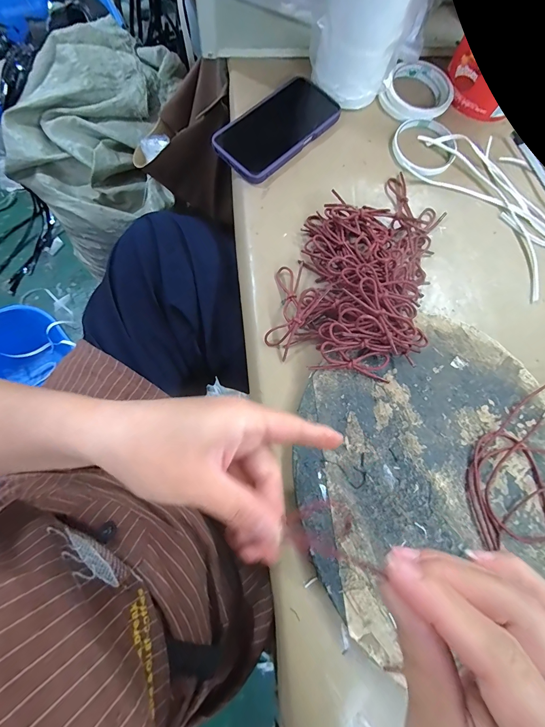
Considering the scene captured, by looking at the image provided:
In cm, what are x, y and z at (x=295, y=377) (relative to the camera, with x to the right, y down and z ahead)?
(2.4, 1.5, 33.1)

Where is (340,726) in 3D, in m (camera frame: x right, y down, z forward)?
(0.058, 0.308, 0.269)

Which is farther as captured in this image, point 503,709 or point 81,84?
point 81,84

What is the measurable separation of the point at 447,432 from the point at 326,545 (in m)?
0.161

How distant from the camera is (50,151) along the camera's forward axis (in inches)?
25.47

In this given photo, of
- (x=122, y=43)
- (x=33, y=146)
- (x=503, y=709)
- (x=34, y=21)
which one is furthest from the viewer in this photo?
(x=34, y=21)

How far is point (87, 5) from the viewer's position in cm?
100.8

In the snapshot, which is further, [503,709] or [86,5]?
[86,5]

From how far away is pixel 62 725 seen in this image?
16.3 centimetres

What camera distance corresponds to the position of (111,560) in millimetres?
269

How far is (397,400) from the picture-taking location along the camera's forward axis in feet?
1.048

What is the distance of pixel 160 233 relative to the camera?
0.368 m

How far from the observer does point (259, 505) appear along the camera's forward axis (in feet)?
0.559

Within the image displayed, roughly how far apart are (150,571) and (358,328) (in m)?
0.301

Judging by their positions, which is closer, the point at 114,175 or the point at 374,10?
the point at 374,10

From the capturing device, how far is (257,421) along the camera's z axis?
17.8cm

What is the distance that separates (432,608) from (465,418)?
249 mm

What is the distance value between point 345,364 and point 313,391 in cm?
4.2

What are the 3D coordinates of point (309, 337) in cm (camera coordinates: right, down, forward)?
(4.0, -2.8, 33.6)

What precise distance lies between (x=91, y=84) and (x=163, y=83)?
14.6 centimetres

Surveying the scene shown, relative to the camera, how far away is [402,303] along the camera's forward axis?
0.311 meters

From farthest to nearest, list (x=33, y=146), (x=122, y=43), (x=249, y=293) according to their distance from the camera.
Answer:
(x=122, y=43)
(x=33, y=146)
(x=249, y=293)

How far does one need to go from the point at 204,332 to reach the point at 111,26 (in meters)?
0.872
